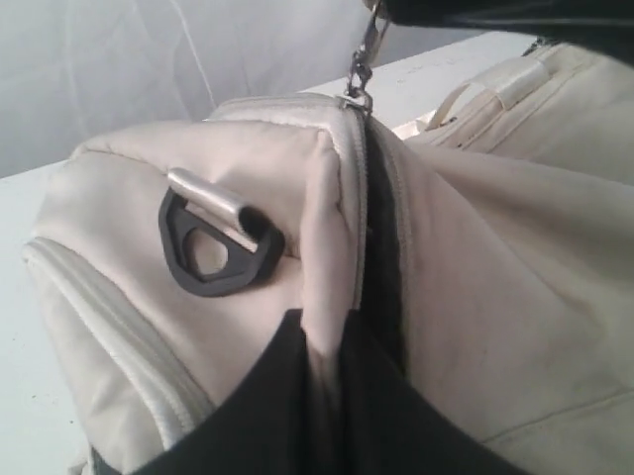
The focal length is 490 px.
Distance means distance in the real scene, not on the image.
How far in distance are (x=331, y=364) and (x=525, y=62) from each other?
257 millimetres

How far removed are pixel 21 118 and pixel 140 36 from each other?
0.514 feet

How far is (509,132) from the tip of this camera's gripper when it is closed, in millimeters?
200

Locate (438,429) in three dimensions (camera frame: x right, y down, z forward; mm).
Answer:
(17, 30, 70)

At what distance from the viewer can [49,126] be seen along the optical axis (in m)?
0.55

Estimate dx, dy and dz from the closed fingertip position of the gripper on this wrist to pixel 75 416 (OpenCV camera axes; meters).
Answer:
(-0.167, 0.107, 0.221)

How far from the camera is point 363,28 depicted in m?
0.61

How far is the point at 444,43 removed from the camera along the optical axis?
666 mm

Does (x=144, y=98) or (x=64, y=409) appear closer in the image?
(x=64, y=409)

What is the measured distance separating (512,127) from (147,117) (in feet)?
1.45

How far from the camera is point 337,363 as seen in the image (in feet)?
0.30

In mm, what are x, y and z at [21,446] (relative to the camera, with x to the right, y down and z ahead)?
(-197, 155, 329)

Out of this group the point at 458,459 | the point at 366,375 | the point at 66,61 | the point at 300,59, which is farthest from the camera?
the point at 300,59

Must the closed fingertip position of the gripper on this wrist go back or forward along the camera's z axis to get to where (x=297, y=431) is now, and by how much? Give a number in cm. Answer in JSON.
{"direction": "back", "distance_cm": 4.9}

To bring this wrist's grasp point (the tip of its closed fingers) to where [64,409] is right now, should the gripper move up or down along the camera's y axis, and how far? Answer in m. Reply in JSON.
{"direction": "down", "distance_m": 0.104}

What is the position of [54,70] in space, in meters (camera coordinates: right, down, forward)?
(-0.268, -0.149, 0.507)

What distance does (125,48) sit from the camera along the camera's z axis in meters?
0.52

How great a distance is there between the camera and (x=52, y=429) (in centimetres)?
33.6

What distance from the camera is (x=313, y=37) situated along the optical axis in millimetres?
590

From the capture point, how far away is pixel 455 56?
60.5 cm

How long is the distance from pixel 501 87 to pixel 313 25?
1.165 ft

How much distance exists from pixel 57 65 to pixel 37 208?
0.484 feet

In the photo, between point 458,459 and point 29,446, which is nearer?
point 458,459

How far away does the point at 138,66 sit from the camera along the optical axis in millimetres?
537

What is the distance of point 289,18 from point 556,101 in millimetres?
375

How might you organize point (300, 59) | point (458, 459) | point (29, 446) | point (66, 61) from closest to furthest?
point (458, 459), point (29, 446), point (66, 61), point (300, 59)

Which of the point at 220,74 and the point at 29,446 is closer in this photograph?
the point at 29,446
